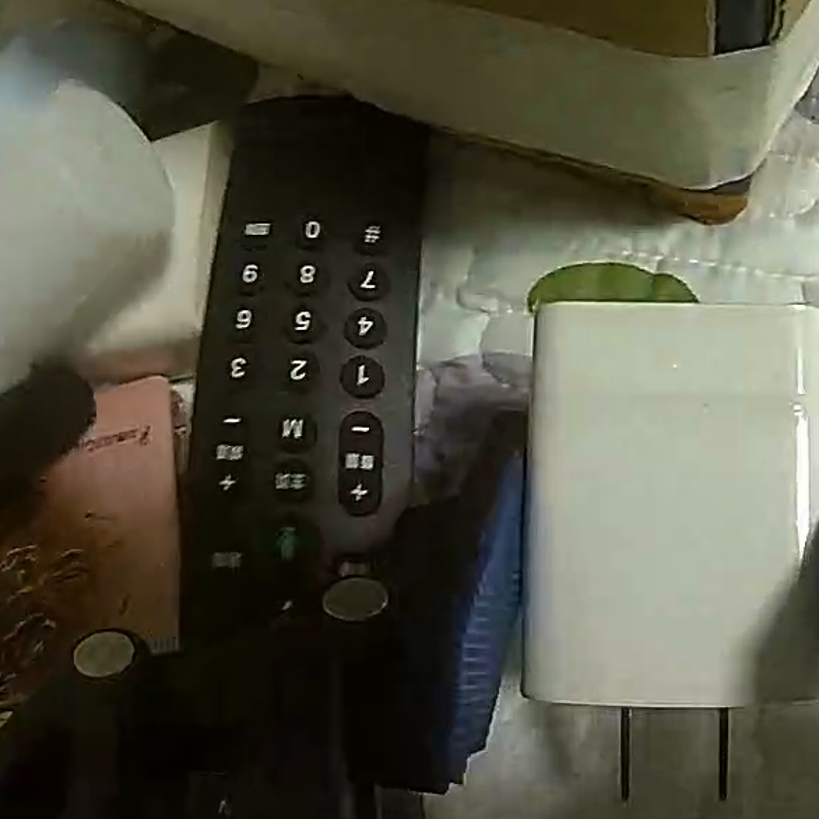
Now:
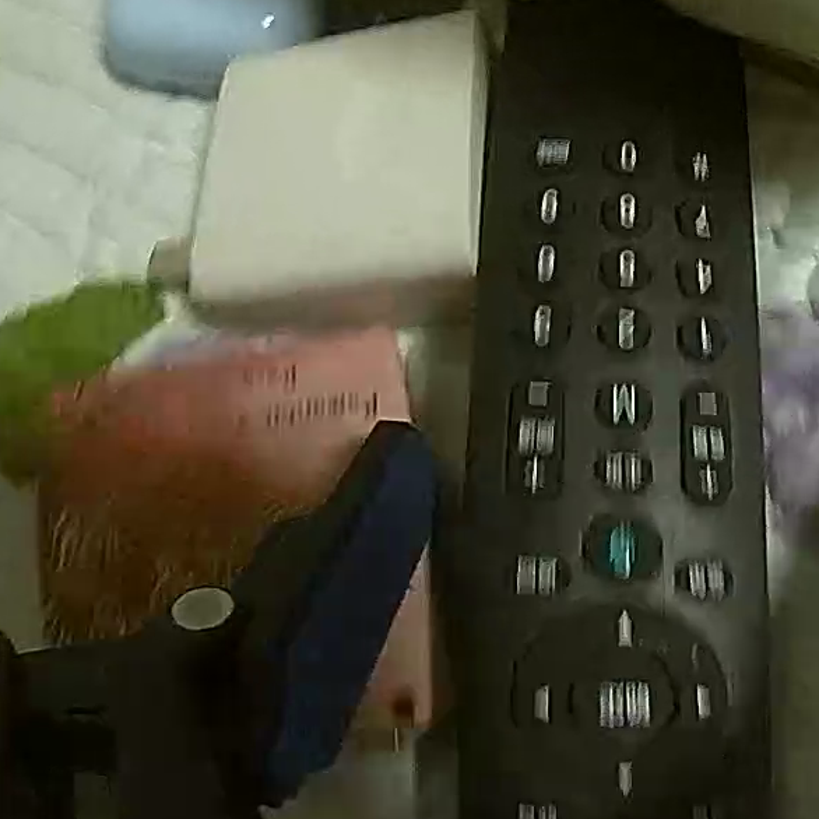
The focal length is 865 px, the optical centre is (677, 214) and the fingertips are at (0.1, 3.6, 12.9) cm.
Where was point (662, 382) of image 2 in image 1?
[326, 412]
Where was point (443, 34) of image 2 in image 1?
[196, 138]
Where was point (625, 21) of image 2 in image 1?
[325, 116]
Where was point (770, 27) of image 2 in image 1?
[418, 108]
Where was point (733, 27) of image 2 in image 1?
[400, 111]
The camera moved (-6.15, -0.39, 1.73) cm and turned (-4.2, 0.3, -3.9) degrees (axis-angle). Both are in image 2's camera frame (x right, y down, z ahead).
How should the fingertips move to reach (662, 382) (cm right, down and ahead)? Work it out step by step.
Same point in image 1: (326, 412)
Lens distortion: too large to triangulate
Depth: about 12.2 cm
Right of the camera = (x - centre x) * depth / focal length = (662 - 677) * 12.2 / 865 = -0.2 cm
Down from the camera = (y - centre y) * depth / focal length = (382 - 214) * 12.2 / 865 = 2.4 cm
Offset = (right, down, depth) - fingertips = (-0.2, 2.4, 12.2) - (0.1, 3.6, 12.9) = (-0.3, -1.2, -0.7) cm
Between the fingers? maybe
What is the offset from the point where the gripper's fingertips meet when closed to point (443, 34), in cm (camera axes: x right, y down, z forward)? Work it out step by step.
Same point in image 1: (196, 138)
Lens distortion: too large to triangulate
Depth: about 14.0 cm
Right of the camera = (x - centre x) * depth / focal length = (443 - 677) * 14.0 / 865 = -3.8 cm
Down from the camera = (y - centre y) * depth / focal length = (34 - 214) * 14.0 / 865 = -2.9 cm
Offset = (right, down, depth) - fingertips = (-3.8, -2.9, 14.0) - (0.1, 3.6, 12.9) = (-3.9, -6.5, 1.1) cm
Between the fingers? no
